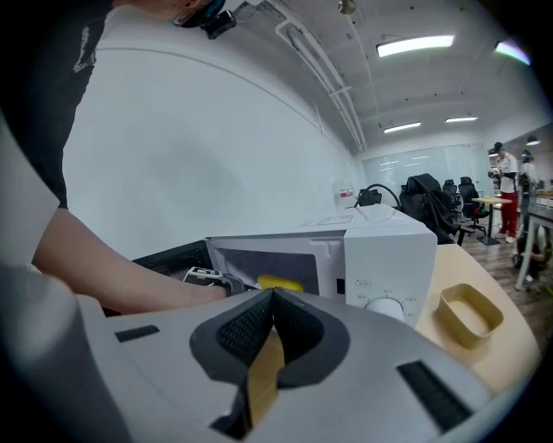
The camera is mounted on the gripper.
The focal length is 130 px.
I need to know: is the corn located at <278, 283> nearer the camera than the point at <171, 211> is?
Yes
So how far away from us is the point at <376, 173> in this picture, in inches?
135.4
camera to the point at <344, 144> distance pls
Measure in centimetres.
281.5
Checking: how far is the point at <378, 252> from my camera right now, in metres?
0.086
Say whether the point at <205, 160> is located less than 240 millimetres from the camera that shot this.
No
